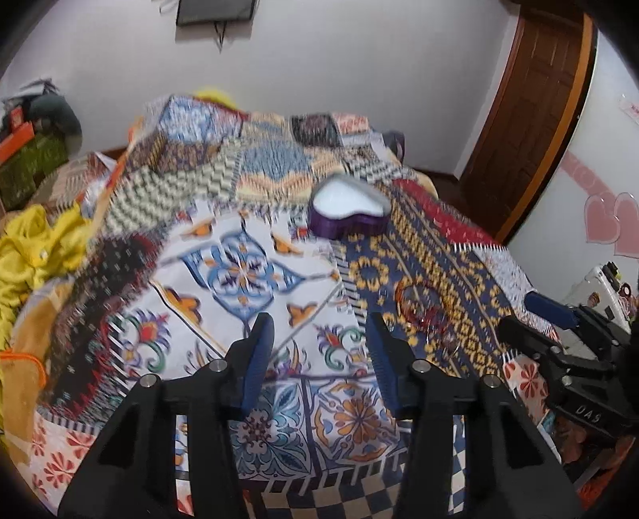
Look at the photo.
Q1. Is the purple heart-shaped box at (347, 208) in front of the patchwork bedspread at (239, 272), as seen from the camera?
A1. no

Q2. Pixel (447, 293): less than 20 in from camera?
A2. yes

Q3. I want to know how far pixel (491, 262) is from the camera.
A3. around 28.5 cm

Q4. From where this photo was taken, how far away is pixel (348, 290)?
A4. around 22.9 cm

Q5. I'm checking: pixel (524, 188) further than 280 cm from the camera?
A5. no

